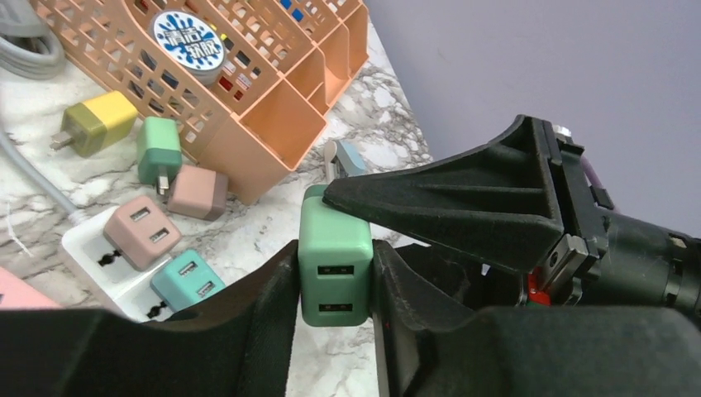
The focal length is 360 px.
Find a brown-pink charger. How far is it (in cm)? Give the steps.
Position in the image: (142, 231)
Endpoints: (119, 207), (162, 256)
Apparent span = √((162 - 119)² + (256 - 207)²) = 65 px
True span ≈ 4.1 cm
Depth = focal length · true span / apparent span = 360 · 4.1 / 65 = 22.7 cm
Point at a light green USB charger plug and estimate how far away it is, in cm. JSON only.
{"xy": [335, 256], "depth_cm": 12.2}
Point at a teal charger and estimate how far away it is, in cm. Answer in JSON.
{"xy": [186, 281], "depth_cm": 23.6}
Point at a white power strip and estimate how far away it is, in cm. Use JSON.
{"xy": [91, 243], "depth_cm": 24.7}
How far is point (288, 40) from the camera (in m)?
0.407
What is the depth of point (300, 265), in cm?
12.4
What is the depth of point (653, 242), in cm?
14.7
